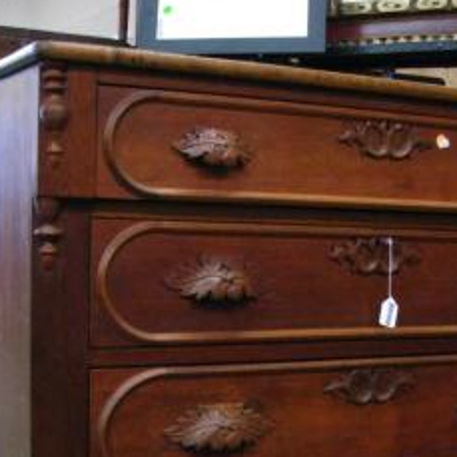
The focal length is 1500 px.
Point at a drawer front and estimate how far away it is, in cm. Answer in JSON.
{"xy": [338, 154], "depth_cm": 233.4}
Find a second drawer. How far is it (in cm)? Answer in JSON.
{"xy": [324, 282], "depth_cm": 234.6}
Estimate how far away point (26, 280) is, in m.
2.16
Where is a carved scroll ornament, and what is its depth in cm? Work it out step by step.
Location: (218, 428)
Edges: (164, 434), (270, 424)
Span in the image = sqrt((270 - 164)^2 + (434 - 424)^2) = 106 px
Real span: about 16.0 cm
Depth = focal length * real span / span in the image = 1500 * 16.0 / 106 = 226.4 cm
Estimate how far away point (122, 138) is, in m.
2.16
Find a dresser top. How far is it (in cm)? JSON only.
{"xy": [276, 78], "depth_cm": 224.8}
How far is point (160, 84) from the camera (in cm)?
217.4
